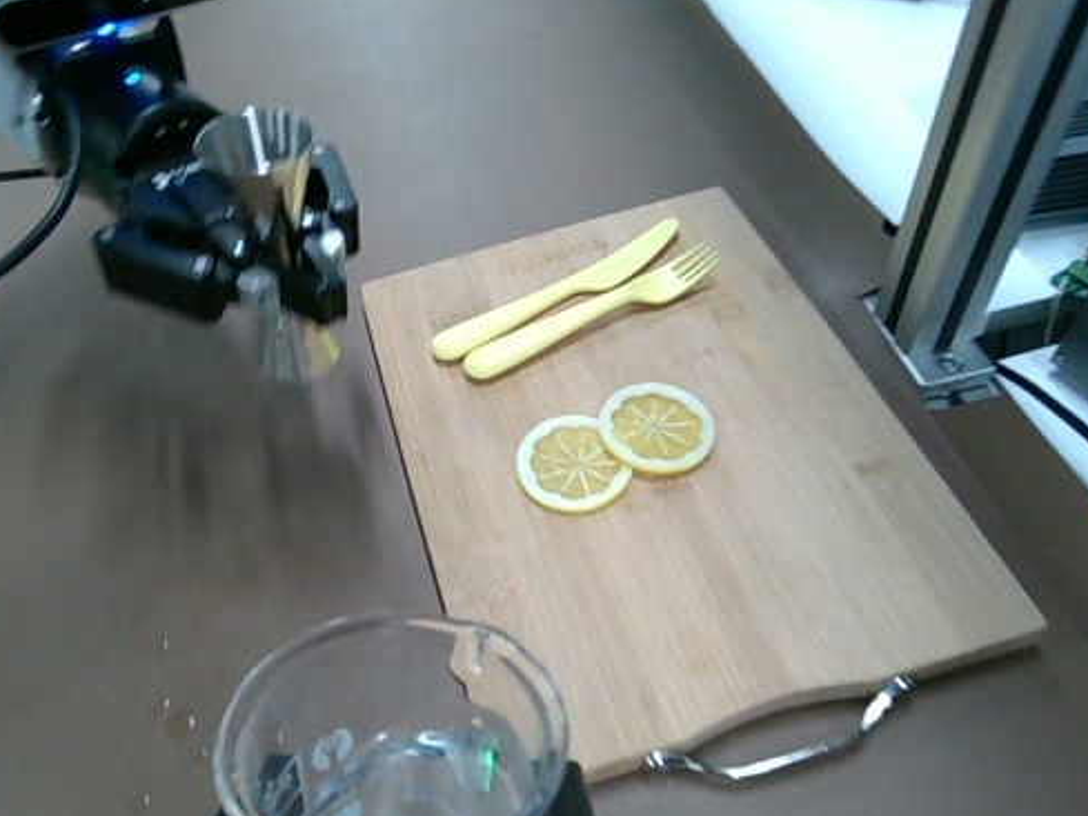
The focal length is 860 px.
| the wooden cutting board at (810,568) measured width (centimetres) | 23.4 |
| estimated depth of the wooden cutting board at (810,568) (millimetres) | 378 |
